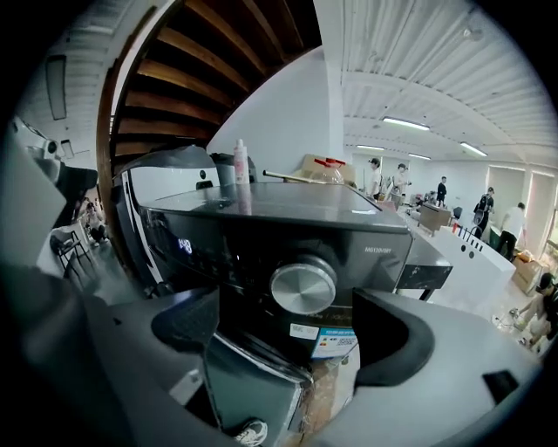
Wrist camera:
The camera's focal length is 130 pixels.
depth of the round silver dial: 11.1 cm
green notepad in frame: 0
